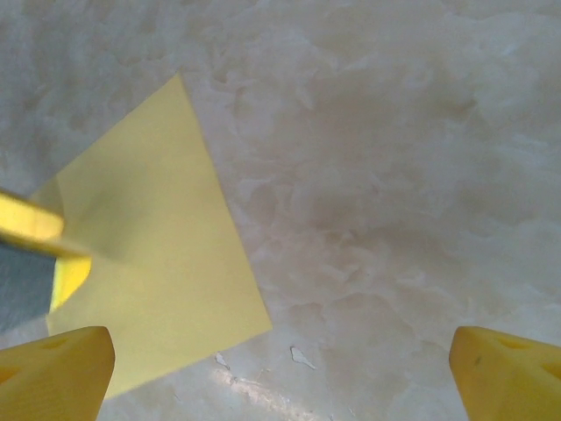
Prompt: How far is the sheet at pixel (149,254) beyond where the jaws currently end, along the gripper axis? Report lengths in centimeters. Digits only.
Response: 14.0

Prompt: Lateral shift needed to align the end effector with the sheet? Report lengths in centimeters. Digits only. Positive means left.
Response: 9.4

